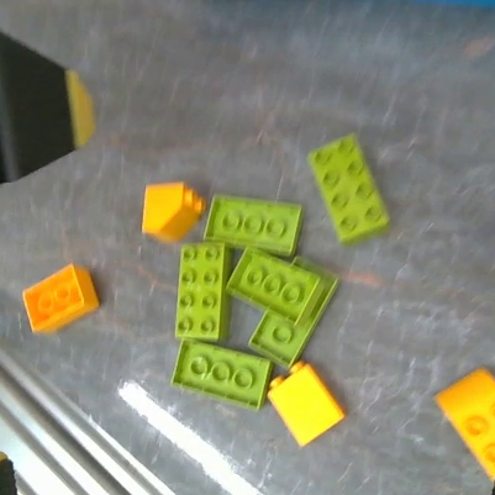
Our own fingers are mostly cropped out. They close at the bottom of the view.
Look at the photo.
Which direction and how far sideways to align the fingertips with the green brick seen at [352, 198]? Give it in mm. Tell me briefly.

62 mm right, more or less.

What is the separation between the fingertips and the lime green lego seen at [264, 225]? Give it in mm. Answer in a sentence.

I'd put it at 246 mm.

What forward advance puts the fingertips level with the green brick seen at [352, 198]? Give it in mm. Tell me briefly.

228 mm more.

